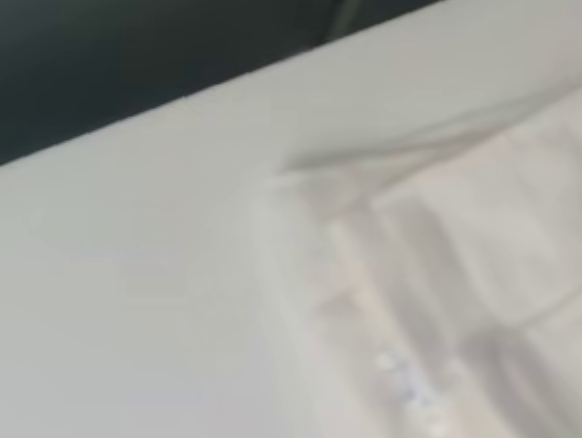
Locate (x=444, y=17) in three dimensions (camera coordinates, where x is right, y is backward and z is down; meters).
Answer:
(0.060, -0.471, -0.078)

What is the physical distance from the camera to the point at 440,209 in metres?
0.44

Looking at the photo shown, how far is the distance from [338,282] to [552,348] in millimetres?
76

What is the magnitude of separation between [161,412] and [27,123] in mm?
379

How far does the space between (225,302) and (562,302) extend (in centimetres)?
11.8

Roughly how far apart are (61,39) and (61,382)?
29.3 cm

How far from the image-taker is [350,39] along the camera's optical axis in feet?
1.52

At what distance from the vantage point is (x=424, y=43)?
46.8cm

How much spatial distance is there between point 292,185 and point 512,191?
8.0cm

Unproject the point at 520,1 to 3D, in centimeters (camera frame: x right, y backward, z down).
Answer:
(9.0, -47.9, -8.6)

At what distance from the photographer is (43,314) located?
42.6 centimetres

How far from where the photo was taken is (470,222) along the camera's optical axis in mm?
444

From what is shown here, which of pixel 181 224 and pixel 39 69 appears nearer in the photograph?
pixel 181 224

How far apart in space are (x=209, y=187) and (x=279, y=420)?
8.5 cm

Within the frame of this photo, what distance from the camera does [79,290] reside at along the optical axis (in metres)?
0.43

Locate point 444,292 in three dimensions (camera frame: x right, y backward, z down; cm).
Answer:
(5.3, -43.2, 2.5)

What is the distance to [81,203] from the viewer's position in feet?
1.43

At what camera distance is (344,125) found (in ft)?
1.49

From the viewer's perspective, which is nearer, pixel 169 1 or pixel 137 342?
pixel 137 342

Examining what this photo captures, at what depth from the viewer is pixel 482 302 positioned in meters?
0.43

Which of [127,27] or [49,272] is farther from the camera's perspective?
[127,27]
